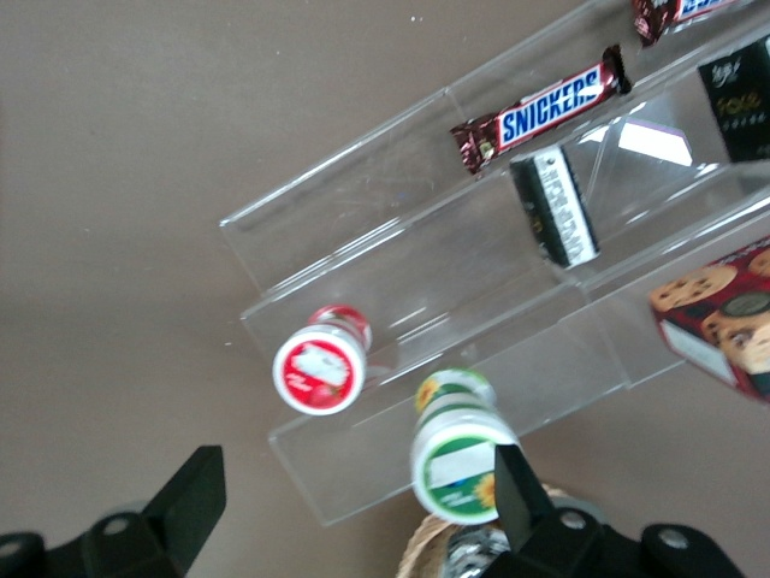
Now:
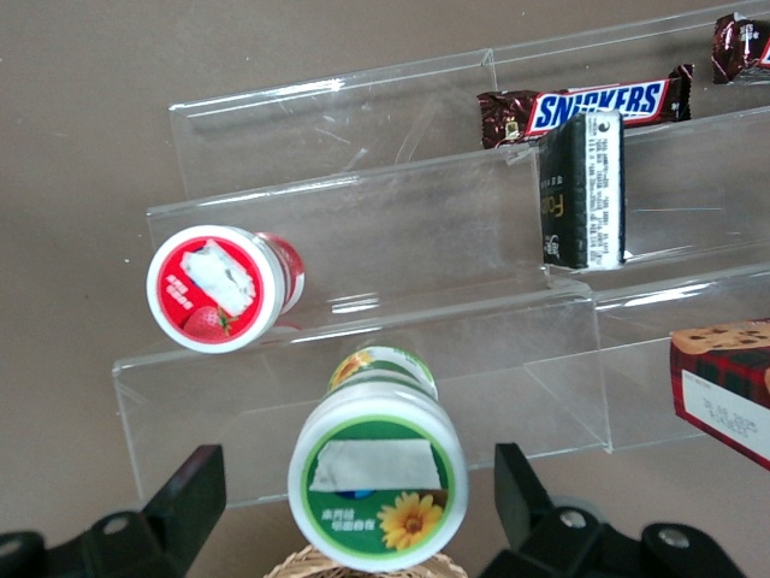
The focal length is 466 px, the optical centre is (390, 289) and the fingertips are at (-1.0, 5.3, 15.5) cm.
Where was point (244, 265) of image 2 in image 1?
[334, 351]
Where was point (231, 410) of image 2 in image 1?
[356, 440]
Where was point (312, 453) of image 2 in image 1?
[425, 468]
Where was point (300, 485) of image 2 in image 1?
[423, 487]
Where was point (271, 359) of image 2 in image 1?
[371, 400]
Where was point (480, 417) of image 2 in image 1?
[527, 394]
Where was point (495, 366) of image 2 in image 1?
[526, 356]
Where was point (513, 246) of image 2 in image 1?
[516, 249]
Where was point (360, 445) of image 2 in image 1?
[450, 456]
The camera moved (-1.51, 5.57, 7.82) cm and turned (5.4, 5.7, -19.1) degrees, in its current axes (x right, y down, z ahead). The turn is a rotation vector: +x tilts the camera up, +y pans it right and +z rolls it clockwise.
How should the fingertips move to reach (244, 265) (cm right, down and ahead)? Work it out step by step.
In image 1: (334, 351)
Lens distortion: small
Without the rotation = (334, 351) rotated by (-5.4, -5.7, 19.1) degrees = (260, 367)
Disparity in y = 367 - 265 = 102 px
Pixels from centre = 367 - 289 = 78 px
Depth = (focal length * move down - pixels from centre * move ahead) / disparity = (466 * 5.57 - 78 * 7.82) / 102 = (2595.62 - 609.96) / 102 = 1985.66 / 102 = 19.5 cm
Right of the camera = (x - centre x) * depth / focal length = (244 - 390) * 19.5 / 466 = -6.1 cm
Down from the camera = (y - centre y) * depth / focal length = (265 - 289) * 19.5 / 466 = -1.0 cm
Offset = (right, down, depth) - fingertips = (-6.1, -1.0, 19.5) - (-1.0, 5.3, 15.5) = (-5.1, -6.3, 4.0) cm
Would closing now pinch that exact spot? no
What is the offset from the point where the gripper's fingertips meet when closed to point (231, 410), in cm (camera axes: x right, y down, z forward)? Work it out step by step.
In image 1: (356, 440)
Lens distortion: small
Without the rotation = (356, 440) rotated by (-5.4, -5.7, 19.1) degrees = (250, 464)
Disparity in y = 464 - 410 = 54 px
Pixels from centre = 464 - 289 = 175 px
Depth = (focal length * move down - pixels from centre * move ahead) / disparity = (466 * 5.57 - 175 * 7.82) / 54 = (2595.62 - 1368.5) / 54 = 1227.12 / 54 = 22.7 cm
Right of the camera = (x - centre x) * depth / focal length = (231 - 390) * 22.7 / 466 = -7.7 cm
Down from the camera = (y - centre y) * depth / focal length = (410 - 289) * 22.7 / 466 = 5.9 cm
Offset = (right, down, depth) - fingertips = (-7.7, 5.9, 22.7) - (-1.0, 5.3, 15.5) = (-6.7, 0.6, 7.2) cm
Would closing now pinch that exact spot? no
